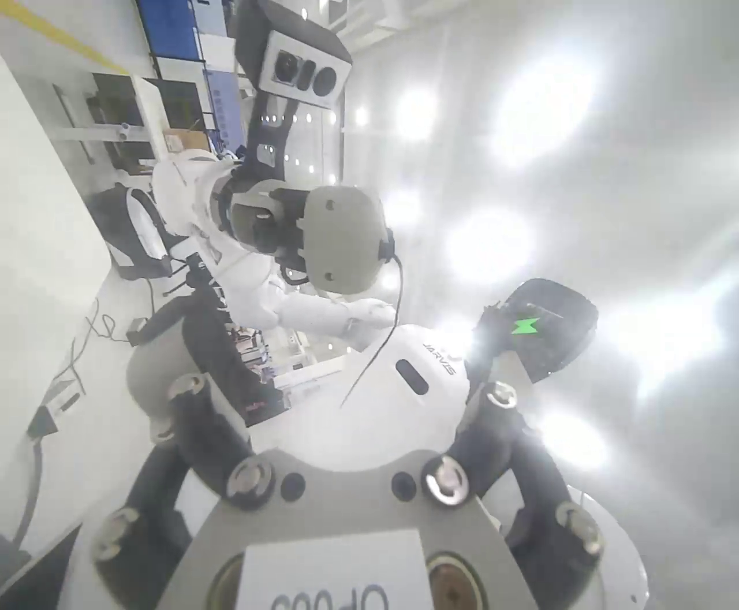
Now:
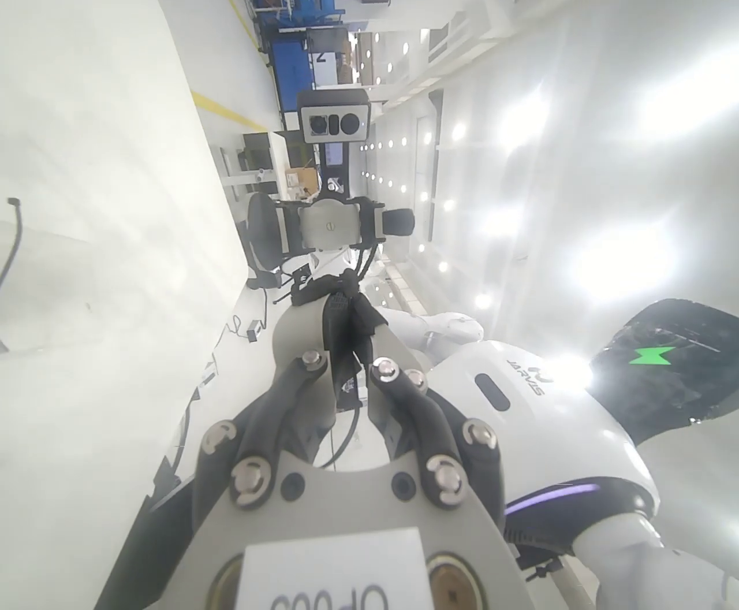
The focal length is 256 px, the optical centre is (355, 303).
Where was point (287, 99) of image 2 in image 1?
[159, 39]
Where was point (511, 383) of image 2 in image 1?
[428, 366]
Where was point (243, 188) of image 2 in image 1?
[100, 145]
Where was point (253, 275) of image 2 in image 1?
[127, 262]
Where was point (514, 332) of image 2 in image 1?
[416, 308]
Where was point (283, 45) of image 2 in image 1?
out of view
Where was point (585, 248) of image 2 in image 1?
[466, 234]
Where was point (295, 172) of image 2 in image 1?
[177, 134]
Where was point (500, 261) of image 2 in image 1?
[403, 245]
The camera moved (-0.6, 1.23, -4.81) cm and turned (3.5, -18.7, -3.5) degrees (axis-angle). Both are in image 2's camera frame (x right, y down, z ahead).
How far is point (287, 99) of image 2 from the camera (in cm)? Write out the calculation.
In image 1: (159, 39)
Lens distortion: small
Without the rotation = (159, 39) rotated by (-3.5, 18.7, 3.5) degrees = (286, 98)
Parallax in x = 286 − 287 = -1 px, too small to triangulate
Estimated depth ≈ 489.3 cm
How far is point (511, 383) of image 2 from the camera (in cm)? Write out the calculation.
In image 1: (428, 366)
Lens distortion: small
Without the rotation = (428, 366) rotated by (-3.5, 18.7, 3.5) degrees = (529, 403)
Parallax in y = 403 − 383 = 20 px
Pixels from centre = 403 − 303 = 100 px
Depth = (focal length × move down − pixels from centre × move ahead) / parallax = (256 × 1.23 − 100 × (-4.81)) / 20 = (314.88 − (-481)) / 20 = 795.88 / 20 = 39.8 cm
